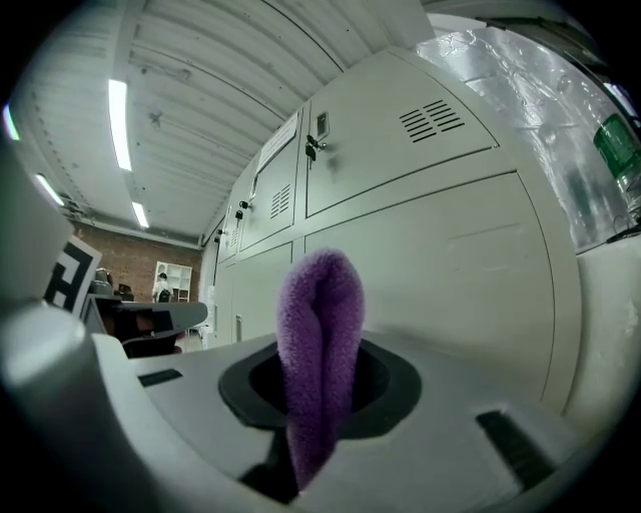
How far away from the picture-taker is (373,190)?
16.6 centimetres

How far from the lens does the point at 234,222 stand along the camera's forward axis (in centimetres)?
52.3

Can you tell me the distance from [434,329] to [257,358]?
5.16 inches

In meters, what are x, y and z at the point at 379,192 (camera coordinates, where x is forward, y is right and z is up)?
(0.161, 0.065, 0.067)

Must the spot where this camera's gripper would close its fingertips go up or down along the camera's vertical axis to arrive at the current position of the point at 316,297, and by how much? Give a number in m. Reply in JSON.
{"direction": "up", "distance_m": 0.031}

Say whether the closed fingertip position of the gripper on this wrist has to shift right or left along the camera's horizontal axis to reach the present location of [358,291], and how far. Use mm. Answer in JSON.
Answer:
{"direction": "right", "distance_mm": 25}

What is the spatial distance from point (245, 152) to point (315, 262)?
215.5 cm

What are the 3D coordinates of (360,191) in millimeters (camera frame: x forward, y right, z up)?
(179, 48, 75)

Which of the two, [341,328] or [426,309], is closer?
[341,328]

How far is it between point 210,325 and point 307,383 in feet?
6.237

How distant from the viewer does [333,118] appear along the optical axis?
25.1 cm

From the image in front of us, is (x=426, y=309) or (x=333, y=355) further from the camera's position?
(x=426, y=309)

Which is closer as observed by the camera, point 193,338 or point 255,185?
point 255,185

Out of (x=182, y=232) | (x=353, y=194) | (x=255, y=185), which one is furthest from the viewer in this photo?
(x=182, y=232)

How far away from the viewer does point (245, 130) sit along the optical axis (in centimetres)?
128.0

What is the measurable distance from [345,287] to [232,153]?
7.322 feet

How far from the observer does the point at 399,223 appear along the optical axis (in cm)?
14.0

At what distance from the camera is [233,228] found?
1.703 ft

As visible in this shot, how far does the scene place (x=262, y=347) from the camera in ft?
0.235

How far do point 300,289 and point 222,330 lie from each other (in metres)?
0.566

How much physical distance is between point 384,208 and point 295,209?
16.0 cm

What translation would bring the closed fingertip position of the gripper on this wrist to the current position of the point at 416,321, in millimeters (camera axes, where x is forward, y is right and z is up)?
(6, 89, -7)

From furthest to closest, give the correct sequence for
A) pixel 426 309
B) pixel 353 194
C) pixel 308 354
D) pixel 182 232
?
1. pixel 182 232
2. pixel 353 194
3. pixel 426 309
4. pixel 308 354

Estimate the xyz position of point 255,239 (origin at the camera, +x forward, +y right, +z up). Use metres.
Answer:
(0.355, -0.162, 0.029)

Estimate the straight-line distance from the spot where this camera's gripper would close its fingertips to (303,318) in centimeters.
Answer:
4.5

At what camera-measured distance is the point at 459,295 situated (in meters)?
0.094

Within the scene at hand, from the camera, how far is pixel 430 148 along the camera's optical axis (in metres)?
0.125
